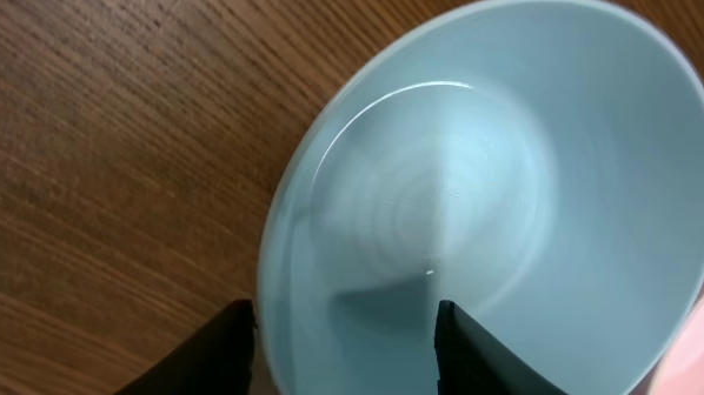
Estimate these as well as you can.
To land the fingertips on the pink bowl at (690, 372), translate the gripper 16.6 centimeters to the right, 8.9 centimeters down and 5.4 centimeters forward.
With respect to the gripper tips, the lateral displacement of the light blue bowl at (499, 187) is 5.5 centimeters to the right.
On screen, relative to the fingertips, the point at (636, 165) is higher.
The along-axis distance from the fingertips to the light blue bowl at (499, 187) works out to 5.1 centimeters.
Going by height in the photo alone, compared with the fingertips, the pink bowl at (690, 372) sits lower.
